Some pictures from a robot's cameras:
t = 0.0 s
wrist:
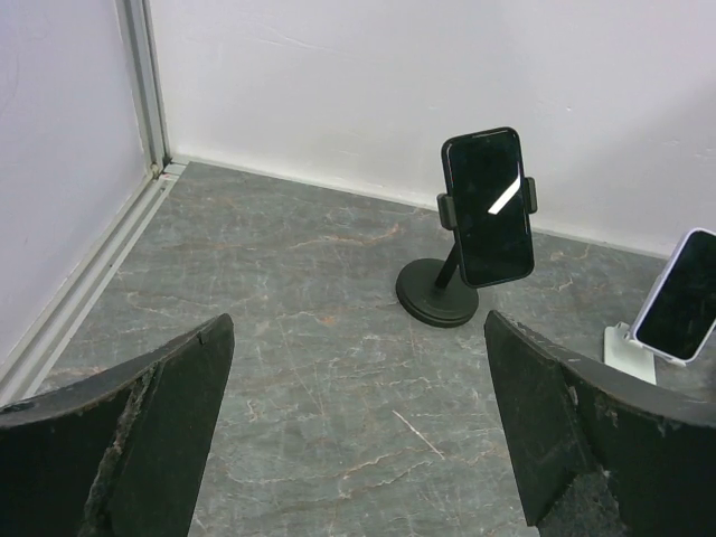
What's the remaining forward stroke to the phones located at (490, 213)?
23.4cm
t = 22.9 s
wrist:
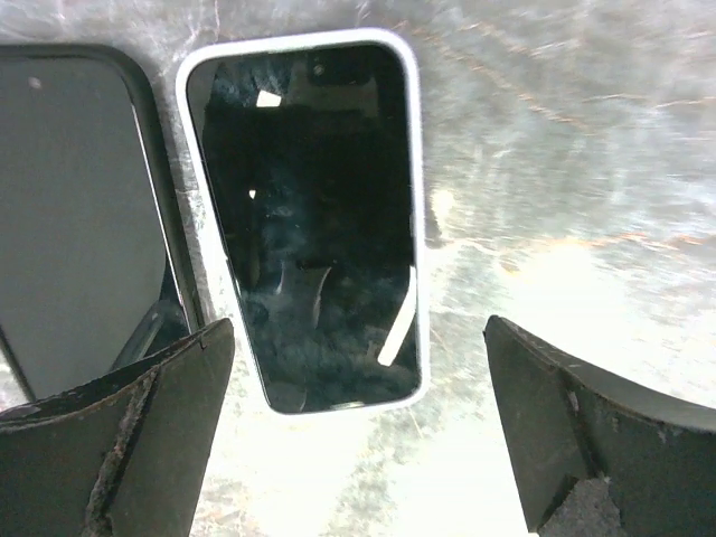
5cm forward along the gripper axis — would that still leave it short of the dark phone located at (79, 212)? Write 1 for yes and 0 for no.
0
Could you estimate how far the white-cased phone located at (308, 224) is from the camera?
15.8cm
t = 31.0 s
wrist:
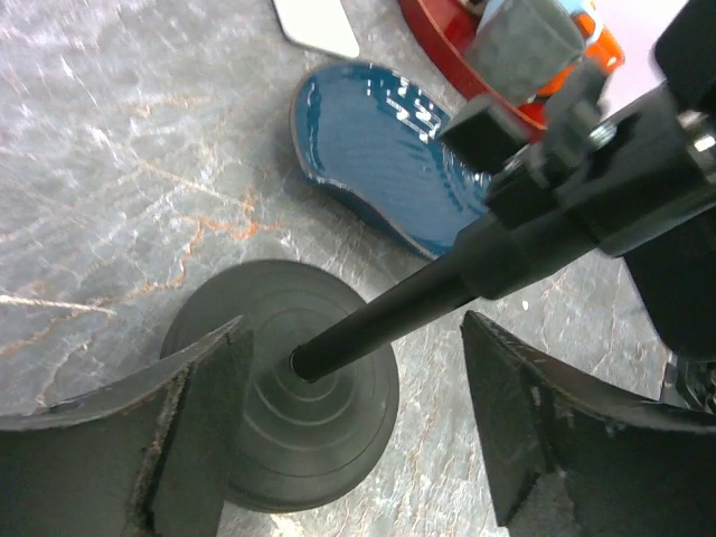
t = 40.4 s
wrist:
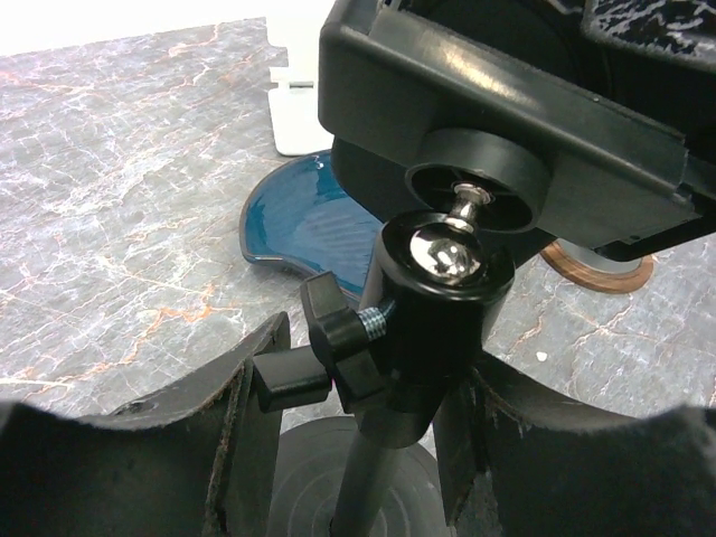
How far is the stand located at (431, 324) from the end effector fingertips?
7.3cm
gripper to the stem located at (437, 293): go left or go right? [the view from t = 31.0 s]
right
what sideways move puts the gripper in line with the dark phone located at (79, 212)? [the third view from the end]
9.4cm left
